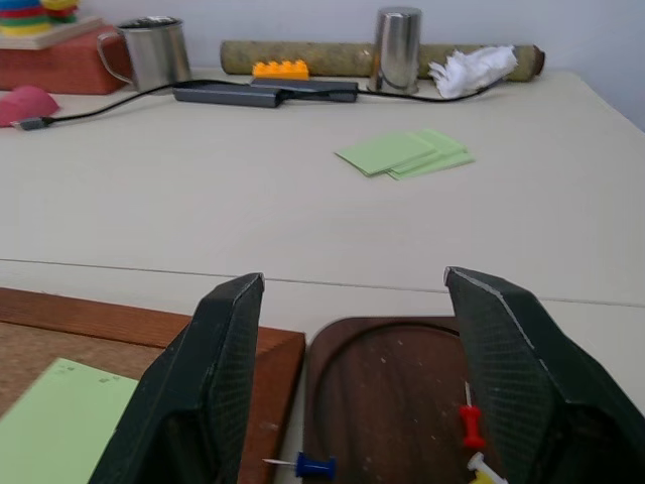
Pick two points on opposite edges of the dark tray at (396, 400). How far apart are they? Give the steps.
Actual span ~ 6.1 cm
Edges: (305, 400), (465, 400)
Span in pixels = 465 - 305 = 160 px
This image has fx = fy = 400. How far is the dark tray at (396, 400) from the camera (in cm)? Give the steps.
Distance = focal length * actual span / span in pixels = 400 * 6.1 / 160 = 15.2 cm
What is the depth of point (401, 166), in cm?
33.0
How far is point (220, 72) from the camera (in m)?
0.59
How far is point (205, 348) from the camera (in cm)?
6.7
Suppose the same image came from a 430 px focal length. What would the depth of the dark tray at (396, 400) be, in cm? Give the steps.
Distance = focal length * actual span / span in pixels = 430 * 6.1 / 160 = 16.4 cm
